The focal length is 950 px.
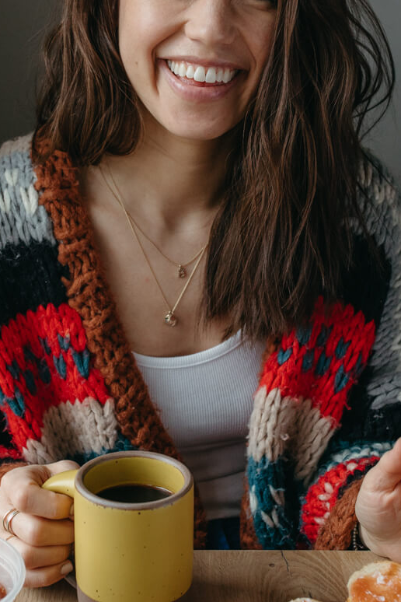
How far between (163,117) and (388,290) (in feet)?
1.39

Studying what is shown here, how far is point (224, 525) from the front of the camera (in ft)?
4.67

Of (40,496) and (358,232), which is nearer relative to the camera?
(40,496)

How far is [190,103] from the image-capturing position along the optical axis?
1264mm

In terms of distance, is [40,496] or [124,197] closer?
[40,496]

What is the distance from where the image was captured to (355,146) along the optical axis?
1401mm

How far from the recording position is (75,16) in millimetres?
1334

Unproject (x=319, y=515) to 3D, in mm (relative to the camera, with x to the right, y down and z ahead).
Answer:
(158, 286, 1290)

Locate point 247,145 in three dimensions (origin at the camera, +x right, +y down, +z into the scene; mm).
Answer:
(68, -224, 1366)

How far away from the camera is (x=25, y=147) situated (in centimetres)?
136

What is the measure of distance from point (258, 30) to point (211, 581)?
2.29 feet

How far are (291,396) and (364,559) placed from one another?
343mm

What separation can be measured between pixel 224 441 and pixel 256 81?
0.53 meters

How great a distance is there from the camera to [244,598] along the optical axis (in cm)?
94

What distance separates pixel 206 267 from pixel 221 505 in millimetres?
356

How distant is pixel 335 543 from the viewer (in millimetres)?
1179

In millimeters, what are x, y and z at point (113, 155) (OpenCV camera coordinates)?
(-131, -218, 1412)

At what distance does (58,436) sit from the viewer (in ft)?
4.30

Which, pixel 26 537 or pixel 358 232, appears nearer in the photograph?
pixel 26 537

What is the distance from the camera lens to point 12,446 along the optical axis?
4.37 feet

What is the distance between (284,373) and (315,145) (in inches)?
12.8
